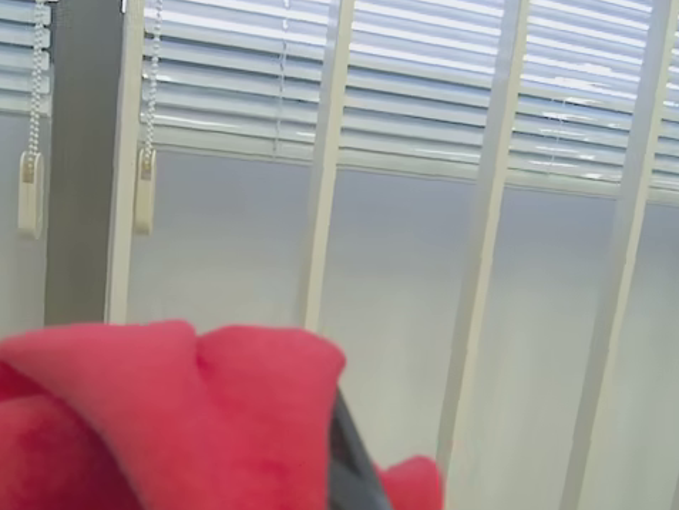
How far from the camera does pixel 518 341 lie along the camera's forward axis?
37.00 inches

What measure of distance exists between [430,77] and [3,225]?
0.524 m

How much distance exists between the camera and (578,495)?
0.870 metres

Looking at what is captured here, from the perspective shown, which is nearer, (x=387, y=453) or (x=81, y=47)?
(x=81, y=47)

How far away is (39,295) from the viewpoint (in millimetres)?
817

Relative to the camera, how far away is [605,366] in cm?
86.5

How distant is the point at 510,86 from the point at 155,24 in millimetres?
374

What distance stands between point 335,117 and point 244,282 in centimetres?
27.4

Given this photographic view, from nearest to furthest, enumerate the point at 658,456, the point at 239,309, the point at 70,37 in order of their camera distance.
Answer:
1. the point at 70,37
2. the point at 239,309
3. the point at 658,456

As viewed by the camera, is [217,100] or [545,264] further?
[545,264]

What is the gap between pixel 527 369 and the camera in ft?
3.104

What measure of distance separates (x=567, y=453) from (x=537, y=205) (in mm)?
340

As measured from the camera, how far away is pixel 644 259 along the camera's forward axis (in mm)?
971

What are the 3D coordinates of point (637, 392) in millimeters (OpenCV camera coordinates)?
(406, 191, 996)

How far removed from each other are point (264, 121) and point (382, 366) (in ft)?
1.335

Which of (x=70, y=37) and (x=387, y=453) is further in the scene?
(x=387, y=453)

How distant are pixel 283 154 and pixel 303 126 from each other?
0.037 m

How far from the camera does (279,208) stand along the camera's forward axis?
886 mm

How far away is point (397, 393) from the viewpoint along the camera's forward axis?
994 mm

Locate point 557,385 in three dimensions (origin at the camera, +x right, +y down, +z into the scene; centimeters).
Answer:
(28.9, 17.6, 96.0)

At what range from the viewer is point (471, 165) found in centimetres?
83.3

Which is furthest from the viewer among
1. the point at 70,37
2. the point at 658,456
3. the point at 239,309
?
the point at 658,456

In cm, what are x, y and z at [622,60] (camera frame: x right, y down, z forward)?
(33.4, -22.9, 89.2)
